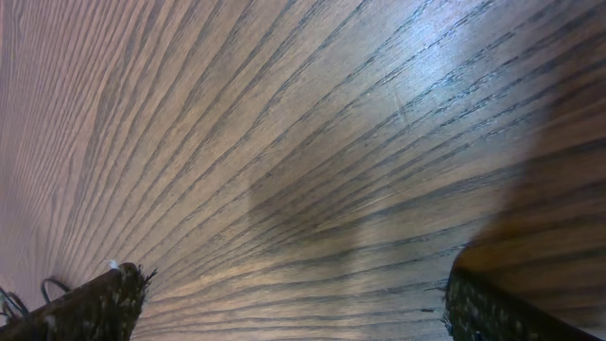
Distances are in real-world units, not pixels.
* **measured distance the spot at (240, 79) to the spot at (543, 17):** 0.091 m.
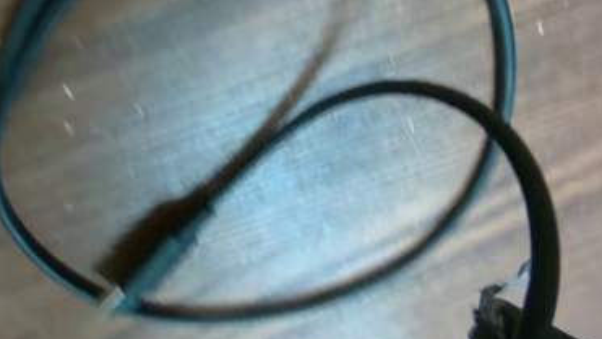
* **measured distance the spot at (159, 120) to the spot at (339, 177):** 0.058 m.
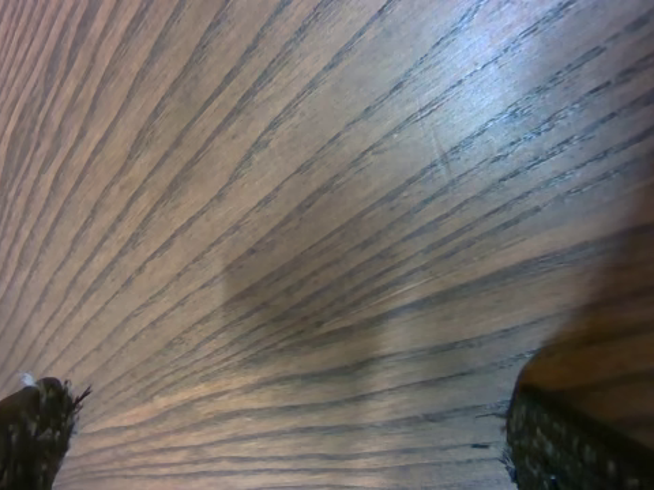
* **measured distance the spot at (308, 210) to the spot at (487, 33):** 0.053 m.
